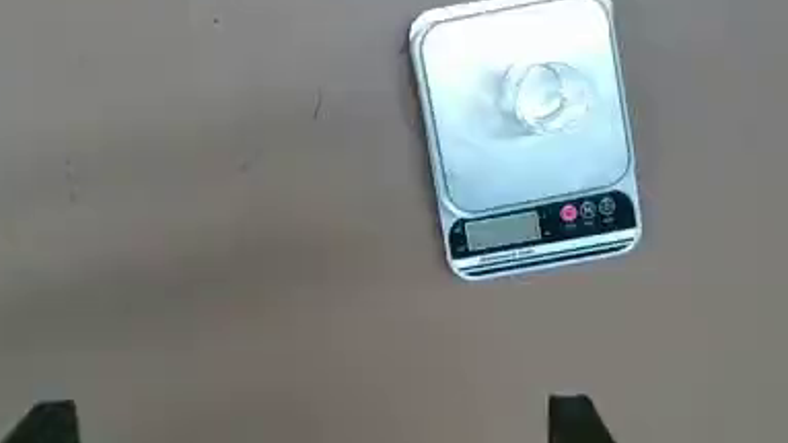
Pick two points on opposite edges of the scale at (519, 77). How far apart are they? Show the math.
Real size ≈ 14.3 cm
Opposite edges: (427, 149), (626, 114)
Size in pixels = √((626 − 427)² + (149 − 114)²) = 202 px
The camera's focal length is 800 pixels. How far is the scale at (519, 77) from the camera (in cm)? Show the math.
Distance = focal length × real size ÷ size in pixels = 800 × 14.3 ÷ 202 = 56.6 cm
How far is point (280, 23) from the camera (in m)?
0.59
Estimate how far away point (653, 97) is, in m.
0.60
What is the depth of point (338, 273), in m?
0.61
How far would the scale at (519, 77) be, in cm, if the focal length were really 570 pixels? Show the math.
Distance = focal length × real size ÷ size in pixels = 570 × 14.3 ÷ 202 = 40.4 cm
